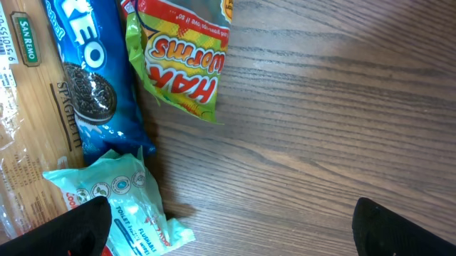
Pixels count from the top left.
(1) For the Oreo pack to be deleted by the crop, which half of the frame should be trimmed off, right or left?
Solution: left
(2) If pixel rows were numbered from the bottom of the photo upward, which of the Oreo pack or the teal packet near (117, 178) would sit on a higher-numbered row?
Solution: the Oreo pack
(3) Sweeping left in the camera image, does the gripper travel away from or toward the Oreo pack?
Solution: toward
(4) If the photo were rotated 180 degrees, which side would the teal packet near (117, 178) end up on, right or left?
Solution: right
